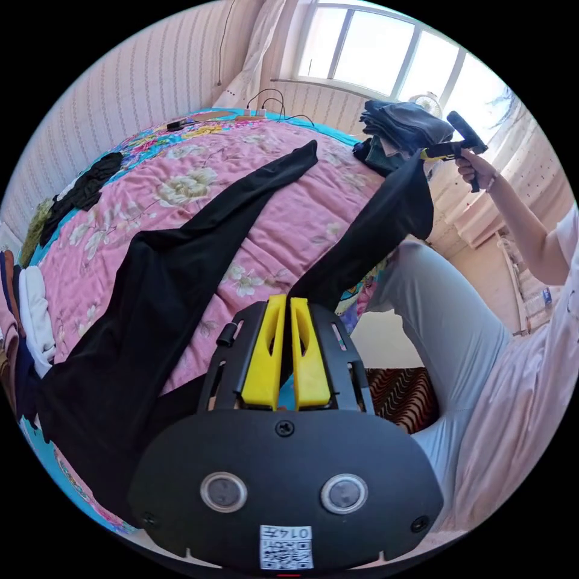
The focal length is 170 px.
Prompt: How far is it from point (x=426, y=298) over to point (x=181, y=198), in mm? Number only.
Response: 652

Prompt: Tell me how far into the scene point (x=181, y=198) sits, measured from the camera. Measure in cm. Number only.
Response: 33.4

